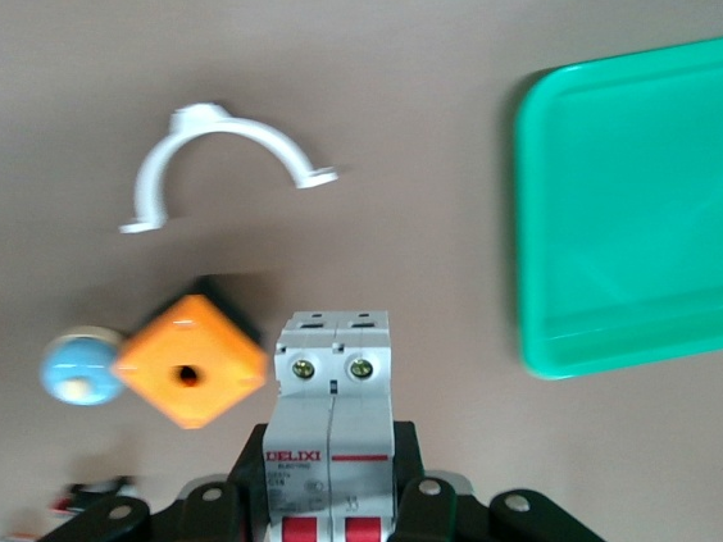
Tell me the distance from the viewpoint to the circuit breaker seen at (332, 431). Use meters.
Roughly 0.139 m from the viewpoint.
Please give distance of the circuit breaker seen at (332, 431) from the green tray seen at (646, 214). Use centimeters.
Looks like 37.1 cm.
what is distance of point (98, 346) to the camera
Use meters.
Approximately 0.391 m.
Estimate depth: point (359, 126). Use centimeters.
Roughly 35.4 cm from the viewpoint.
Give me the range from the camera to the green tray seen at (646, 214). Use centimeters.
I'd estimate 40.3 cm.
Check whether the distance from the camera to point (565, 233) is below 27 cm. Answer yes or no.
no
